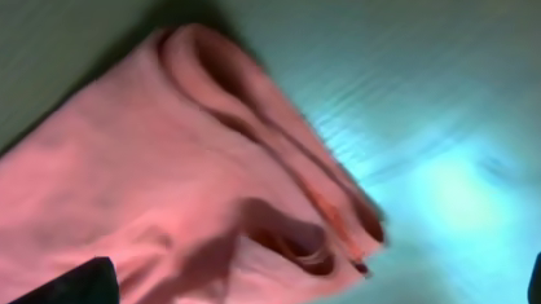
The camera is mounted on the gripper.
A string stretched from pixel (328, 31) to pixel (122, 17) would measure 3 in.
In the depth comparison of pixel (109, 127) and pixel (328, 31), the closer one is pixel (328, 31).
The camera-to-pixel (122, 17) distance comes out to 7 in.
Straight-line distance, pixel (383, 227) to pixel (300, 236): 2 in.
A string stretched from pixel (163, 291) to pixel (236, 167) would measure 4 in.
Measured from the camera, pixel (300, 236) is 9 in away.
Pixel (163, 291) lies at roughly 10 in from the camera.
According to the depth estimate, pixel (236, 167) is 8 in from the camera.
